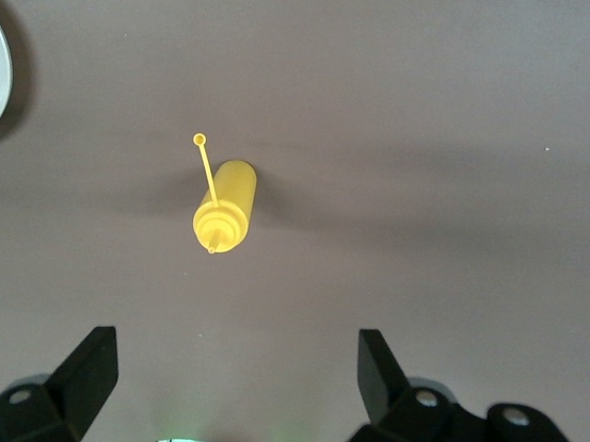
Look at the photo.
In the gripper's camera frame, the direction toward the yellow squeeze bottle at pixel (x=224, y=212) is up.
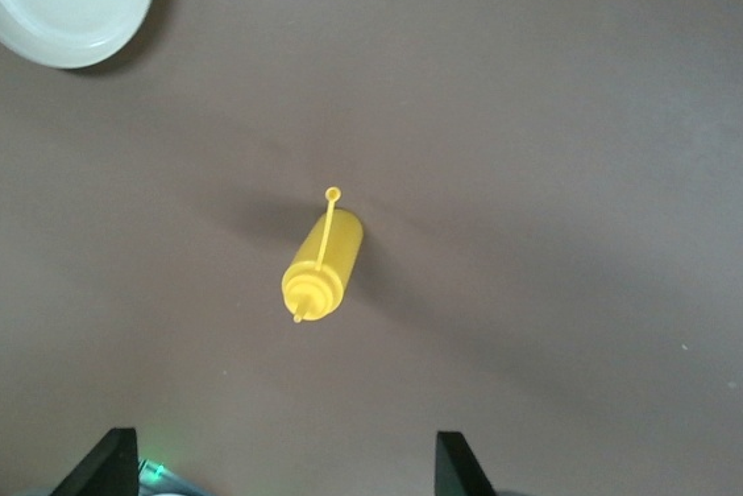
In the gripper's camera frame, the direction toward the yellow squeeze bottle at pixel (x=314, y=284) is up.
